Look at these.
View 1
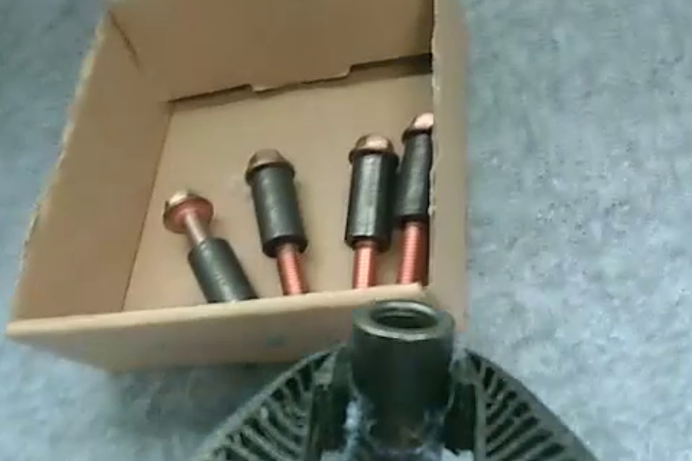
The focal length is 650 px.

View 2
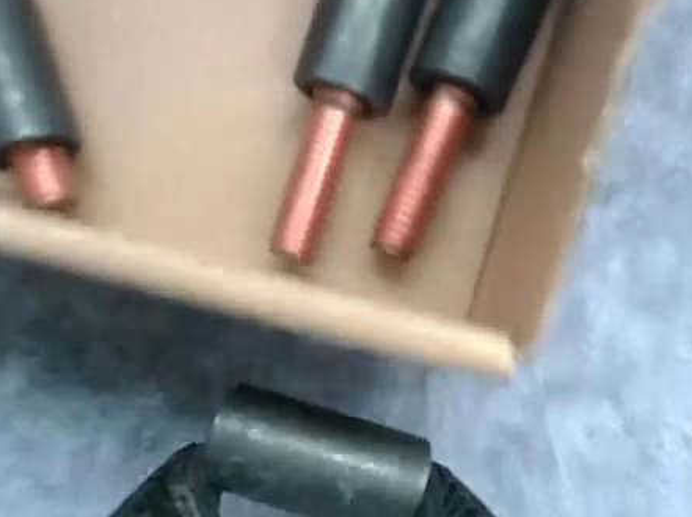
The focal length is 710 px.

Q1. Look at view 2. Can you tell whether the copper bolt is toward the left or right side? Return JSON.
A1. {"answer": "right"}

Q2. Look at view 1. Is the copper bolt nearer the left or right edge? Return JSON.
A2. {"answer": "left"}

